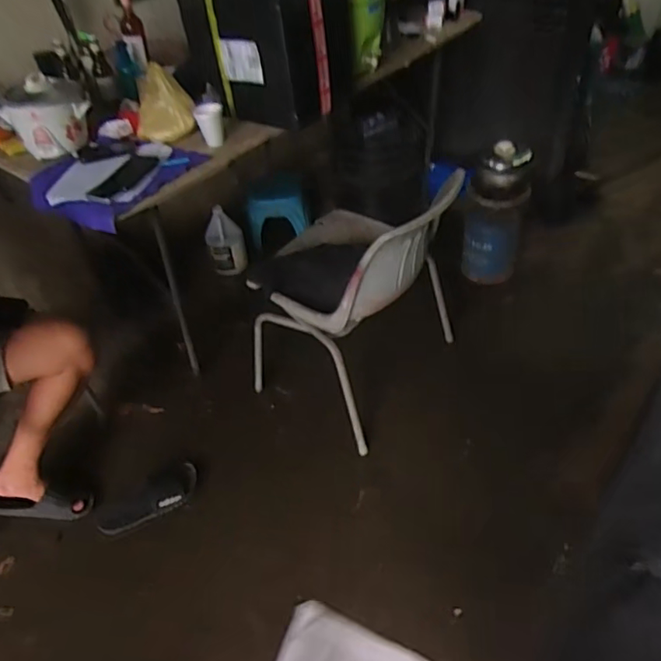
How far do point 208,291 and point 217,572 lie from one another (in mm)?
939

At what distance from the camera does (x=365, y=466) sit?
1.733m

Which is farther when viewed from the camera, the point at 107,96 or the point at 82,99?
the point at 107,96

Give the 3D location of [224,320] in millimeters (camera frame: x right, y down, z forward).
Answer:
(-375, -34, 2039)

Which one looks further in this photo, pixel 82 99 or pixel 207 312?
pixel 207 312

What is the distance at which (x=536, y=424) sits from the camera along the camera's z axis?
2.098 meters

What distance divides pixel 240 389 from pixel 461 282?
3.255 feet

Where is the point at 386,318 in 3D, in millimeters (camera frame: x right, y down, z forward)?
(184, -40, 1912)

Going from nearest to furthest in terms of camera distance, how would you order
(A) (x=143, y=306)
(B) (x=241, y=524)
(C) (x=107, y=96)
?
(B) (x=241, y=524) < (C) (x=107, y=96) < (A) (x=143, y=306)

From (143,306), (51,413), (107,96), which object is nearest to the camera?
(51,413)

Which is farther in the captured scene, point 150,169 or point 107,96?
point 107,96

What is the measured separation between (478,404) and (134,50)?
1713 millimetres

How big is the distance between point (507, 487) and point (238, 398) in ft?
3.189

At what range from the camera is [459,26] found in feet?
7.677

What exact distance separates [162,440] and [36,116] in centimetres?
101.1

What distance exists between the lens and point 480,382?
7.234 feet

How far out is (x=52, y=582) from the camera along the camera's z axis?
154.6 cm

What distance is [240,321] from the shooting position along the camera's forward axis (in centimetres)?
202.7

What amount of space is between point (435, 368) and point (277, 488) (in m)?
0.707

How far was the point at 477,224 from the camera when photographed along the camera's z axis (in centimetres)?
227.0

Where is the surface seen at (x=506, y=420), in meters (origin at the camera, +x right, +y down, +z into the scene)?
(0.646, 0.330, 2.117)

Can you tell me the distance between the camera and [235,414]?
1.892 meters

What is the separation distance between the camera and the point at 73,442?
5.577 feet
